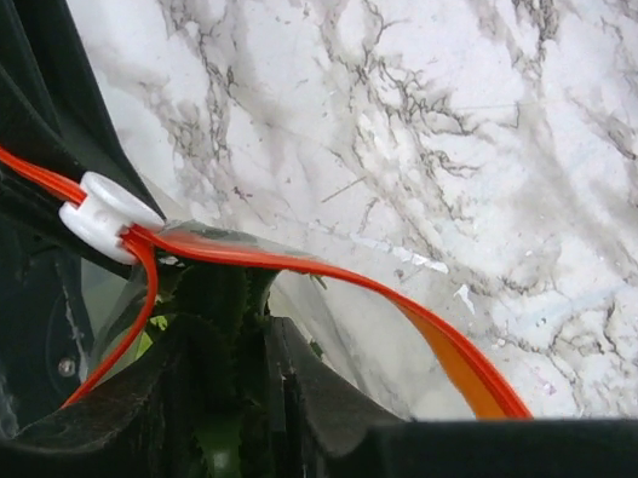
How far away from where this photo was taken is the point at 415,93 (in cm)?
35.5

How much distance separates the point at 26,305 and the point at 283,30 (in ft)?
0.881

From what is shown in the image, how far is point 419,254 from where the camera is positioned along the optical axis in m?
0.330

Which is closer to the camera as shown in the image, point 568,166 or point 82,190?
point 82,190

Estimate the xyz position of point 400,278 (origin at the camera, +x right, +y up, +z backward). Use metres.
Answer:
(0.048, -0.025, -0.328)

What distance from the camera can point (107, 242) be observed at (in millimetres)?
92

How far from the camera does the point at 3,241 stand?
0.363 metres

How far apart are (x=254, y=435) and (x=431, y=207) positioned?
230 millimetres

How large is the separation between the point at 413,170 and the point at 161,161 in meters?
0.173

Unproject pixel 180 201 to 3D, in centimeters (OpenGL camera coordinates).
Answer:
(-9.6, 2.6, -35.7)

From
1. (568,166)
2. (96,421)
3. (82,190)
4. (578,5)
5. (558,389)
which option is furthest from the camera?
(578,5)

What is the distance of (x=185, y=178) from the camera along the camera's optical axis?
36.1 centimetres

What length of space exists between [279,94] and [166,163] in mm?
92

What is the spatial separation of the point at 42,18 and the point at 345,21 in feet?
0.936

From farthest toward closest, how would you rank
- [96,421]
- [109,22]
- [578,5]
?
1. [109,22]
2. [578,5]
3. [96,421]

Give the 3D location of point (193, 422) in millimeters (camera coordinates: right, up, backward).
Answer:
(-33, -47, -131)

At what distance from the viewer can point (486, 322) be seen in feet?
1.038

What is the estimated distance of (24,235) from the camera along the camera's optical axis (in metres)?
0.361

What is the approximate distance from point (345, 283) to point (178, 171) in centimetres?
14.1

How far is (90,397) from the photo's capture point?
0.275ft

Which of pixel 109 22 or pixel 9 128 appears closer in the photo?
pixel 9 128

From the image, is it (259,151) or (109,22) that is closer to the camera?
(259,151)

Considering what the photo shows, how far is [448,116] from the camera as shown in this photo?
348mm
